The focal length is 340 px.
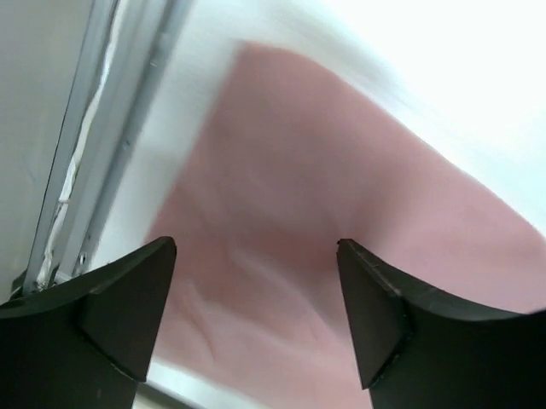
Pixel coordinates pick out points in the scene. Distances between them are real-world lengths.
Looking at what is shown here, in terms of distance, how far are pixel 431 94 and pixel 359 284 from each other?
0.280 ft

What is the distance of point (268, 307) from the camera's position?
0.21m

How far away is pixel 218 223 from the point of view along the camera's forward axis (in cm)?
18.7

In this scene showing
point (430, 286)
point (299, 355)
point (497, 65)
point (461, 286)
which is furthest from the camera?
point (299, 355)

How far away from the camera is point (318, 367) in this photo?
0.23m

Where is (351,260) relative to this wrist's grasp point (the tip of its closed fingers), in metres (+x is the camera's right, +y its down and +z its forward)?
(0.037, 0.003, -0.025)

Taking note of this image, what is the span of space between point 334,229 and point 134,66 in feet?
0.45

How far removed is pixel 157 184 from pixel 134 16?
87mm

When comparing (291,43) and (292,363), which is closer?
(291,43)

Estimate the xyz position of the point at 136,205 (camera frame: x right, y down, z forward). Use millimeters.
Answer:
(-75, -1, 192)

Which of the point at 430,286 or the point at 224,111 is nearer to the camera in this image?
the point at 430,286

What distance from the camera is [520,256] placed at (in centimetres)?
16.5

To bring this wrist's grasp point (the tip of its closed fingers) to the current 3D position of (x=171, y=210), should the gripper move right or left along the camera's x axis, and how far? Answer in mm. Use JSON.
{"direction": "left", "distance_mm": 48}

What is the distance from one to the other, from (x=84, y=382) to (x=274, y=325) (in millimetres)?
153

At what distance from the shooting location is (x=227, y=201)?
0.587ft

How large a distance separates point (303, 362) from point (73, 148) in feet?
0.72

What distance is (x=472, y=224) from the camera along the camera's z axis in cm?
16.2

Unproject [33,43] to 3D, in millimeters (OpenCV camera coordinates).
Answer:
(-120, -85, 171)

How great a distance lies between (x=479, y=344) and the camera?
4.9cm

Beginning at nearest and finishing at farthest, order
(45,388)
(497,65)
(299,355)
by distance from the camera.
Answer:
(45,388), (497,65), (299,355)

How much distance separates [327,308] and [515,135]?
131 mm

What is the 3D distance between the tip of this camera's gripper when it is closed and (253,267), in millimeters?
52

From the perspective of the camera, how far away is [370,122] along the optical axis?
0.481 feet

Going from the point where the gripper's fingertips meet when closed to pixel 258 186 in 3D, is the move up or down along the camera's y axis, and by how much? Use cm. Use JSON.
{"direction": "up", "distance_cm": 2.8}

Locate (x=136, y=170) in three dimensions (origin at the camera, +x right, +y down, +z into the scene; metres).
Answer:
(-0.070, -0.020, 0.180)

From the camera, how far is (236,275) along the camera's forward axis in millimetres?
203

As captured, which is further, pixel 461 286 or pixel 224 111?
pixel 461 286
